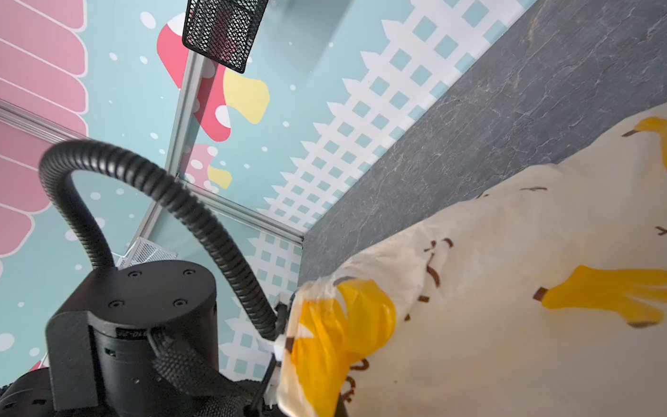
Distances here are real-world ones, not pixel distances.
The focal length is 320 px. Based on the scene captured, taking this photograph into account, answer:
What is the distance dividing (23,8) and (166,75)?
0.254m

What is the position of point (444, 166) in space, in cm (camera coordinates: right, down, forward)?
(17.4, -6.1, 51.5)

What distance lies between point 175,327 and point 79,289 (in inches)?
2.15

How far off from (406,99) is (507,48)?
200mm

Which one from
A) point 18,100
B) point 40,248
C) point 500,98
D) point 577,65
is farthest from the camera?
point 18,100

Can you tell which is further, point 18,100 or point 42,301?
point 18,100

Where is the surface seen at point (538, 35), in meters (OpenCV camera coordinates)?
(0.273, -0.215, 0.450)

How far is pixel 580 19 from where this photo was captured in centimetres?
40.2

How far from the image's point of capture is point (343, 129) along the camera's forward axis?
2.377 ft

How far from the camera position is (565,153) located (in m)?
0.350

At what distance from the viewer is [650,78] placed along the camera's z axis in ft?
1.017

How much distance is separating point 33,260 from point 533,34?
981 mm

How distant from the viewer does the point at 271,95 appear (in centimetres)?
67.8

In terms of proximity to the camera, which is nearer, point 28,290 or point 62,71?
point 28,290

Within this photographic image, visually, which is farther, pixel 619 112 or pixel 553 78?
pixel 553 78

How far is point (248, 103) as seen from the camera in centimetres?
69.9

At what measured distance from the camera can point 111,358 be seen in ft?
0.461

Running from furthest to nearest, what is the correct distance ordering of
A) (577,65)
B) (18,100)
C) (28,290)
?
(18,100) → (28,290) → (577,65)

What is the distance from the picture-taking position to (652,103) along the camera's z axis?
11.82 inches

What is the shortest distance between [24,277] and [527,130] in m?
0.925

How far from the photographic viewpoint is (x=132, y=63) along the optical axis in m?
0.650

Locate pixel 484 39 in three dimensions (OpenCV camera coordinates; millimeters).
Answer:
(253, -265, 563)

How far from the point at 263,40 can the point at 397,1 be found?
0.789 ft
